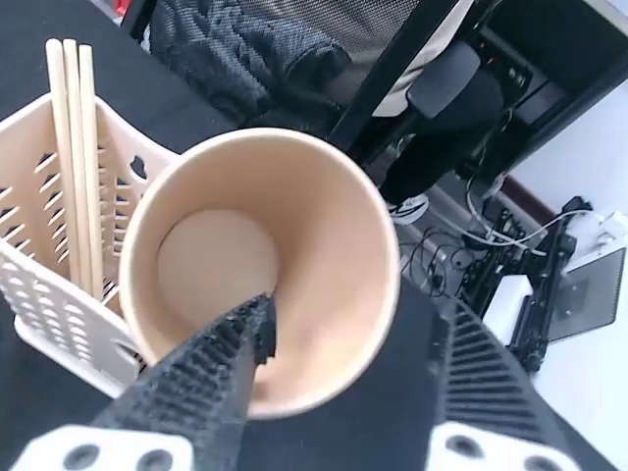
Tell me which of the surface at column 403, row 195 and the surface at column 206, row 133 is more distant from the lens. Reply in plain English.
Comparing how far the surface at column 403, row 195 and the surface at column 206, row 133 are from the camera, the farther is the surface at column 403, row 195.
how far away is the surface at column 72, row 214 from the camera in this shot
Reply in plain English.
Relative to the camera, the surface at column 72, row 214 sits at a depth of 21.7 centimetres.
Need to know the nearer one: the surface at column 40, row 361 or the surface at column 161, row 103. Reply in plain English.
Depth-wise, of the surface at column 40, row 361 and the surface at column 161, row 103, the nearer is the surface at column 40, row 361.
